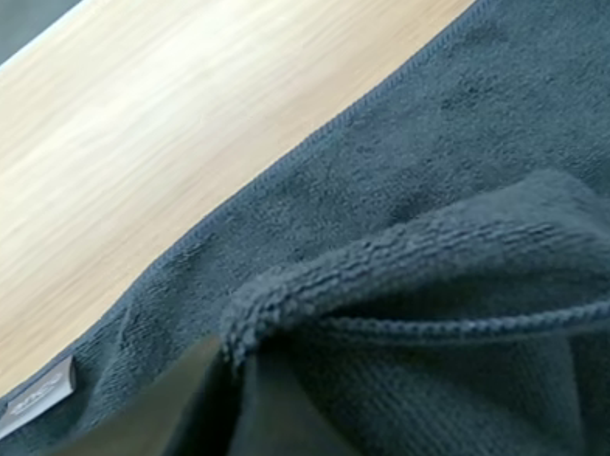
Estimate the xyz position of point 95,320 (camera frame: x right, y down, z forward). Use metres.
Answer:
(-0.085, 0.037, 0.248)

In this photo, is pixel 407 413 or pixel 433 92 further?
pixel 433 92

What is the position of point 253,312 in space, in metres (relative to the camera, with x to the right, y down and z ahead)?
(-0.009, 0.016, 0.113)

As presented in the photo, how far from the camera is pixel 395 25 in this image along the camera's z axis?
252 mm

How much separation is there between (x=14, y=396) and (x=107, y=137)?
0.379 feet

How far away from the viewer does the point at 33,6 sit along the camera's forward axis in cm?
132.8

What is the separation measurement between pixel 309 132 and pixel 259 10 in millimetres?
70

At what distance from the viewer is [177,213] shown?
9.96 inches

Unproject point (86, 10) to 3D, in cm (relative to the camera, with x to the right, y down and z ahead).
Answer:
(-11.1, -11.1, 30.0)

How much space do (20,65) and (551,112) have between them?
25.1cm

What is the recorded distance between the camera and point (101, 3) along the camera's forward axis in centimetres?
29.9

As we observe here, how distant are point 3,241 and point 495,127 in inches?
8.55

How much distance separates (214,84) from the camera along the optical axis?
267mm

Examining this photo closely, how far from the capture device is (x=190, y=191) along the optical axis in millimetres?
254

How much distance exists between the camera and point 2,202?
0.912ft

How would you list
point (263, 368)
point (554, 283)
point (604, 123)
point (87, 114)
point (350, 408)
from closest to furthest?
point (263, 368) → point (350, 408) → point (554, 283) → point (604, 123) → point (87, 114)

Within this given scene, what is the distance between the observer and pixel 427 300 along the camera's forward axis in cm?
13.5

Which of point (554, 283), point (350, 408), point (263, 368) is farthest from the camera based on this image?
point (554, 283)

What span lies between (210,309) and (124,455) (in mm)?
168

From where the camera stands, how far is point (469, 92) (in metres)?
0.234

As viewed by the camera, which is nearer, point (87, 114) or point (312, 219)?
point (312, 219)

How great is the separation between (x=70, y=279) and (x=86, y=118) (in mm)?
77

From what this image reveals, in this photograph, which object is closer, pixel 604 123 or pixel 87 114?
pixel 604 123
